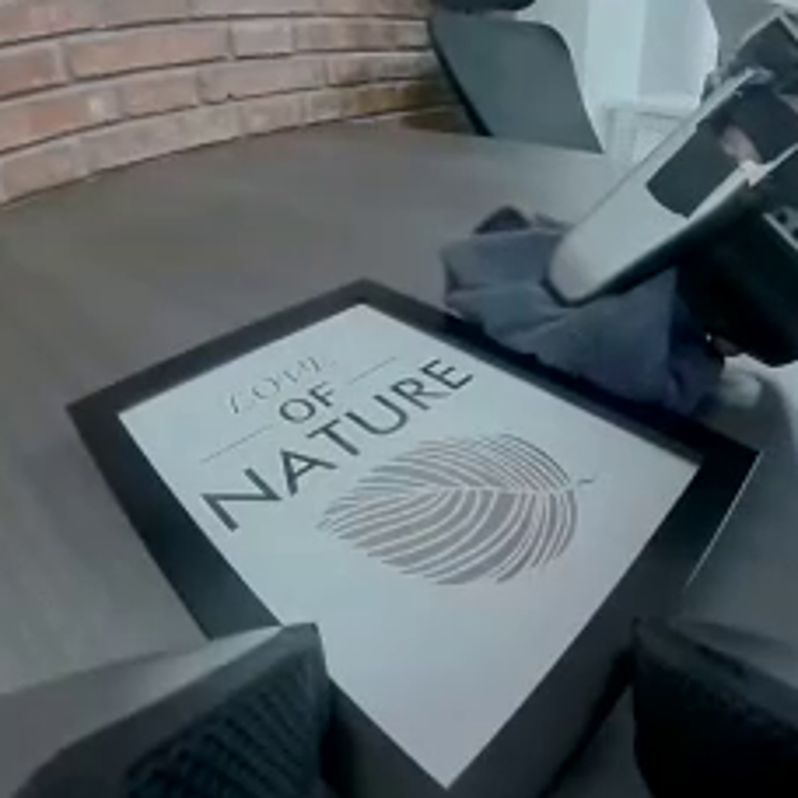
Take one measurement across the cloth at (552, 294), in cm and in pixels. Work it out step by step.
True size ≈ 12.1 cm
Edge pixels: (446, 246), (720, 370)
Size in pixels = √((720 - 446)² + (370 - 246)²) = 301 px
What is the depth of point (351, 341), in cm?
23.2
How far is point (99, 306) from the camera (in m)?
0.273
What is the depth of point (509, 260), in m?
0.202
